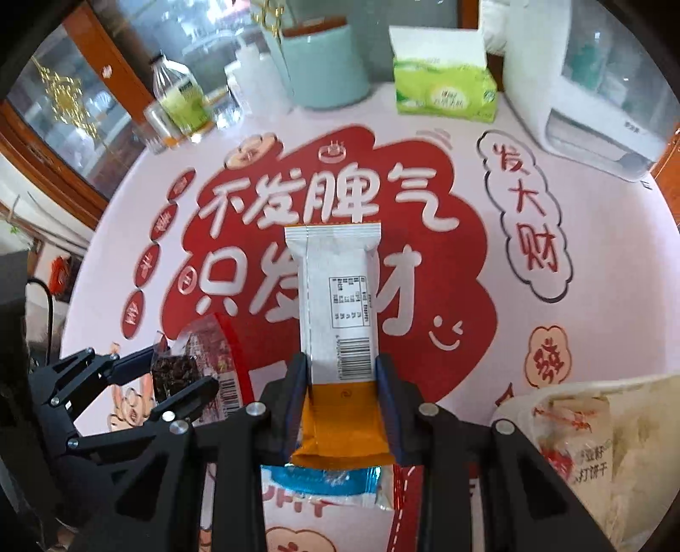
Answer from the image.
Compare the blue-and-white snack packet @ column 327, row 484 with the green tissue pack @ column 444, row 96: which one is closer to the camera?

The blue-and-white snack packet

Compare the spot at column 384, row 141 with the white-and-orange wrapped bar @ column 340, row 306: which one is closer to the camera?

The white-and-orange wrapped bar @ column 340, row 306

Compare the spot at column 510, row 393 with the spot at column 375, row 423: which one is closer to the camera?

The spot at column 375, row 423

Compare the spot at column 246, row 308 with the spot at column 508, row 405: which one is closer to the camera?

The spot at column 508, row 405

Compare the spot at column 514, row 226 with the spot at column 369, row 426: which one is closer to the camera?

The spot at column 369, row 426

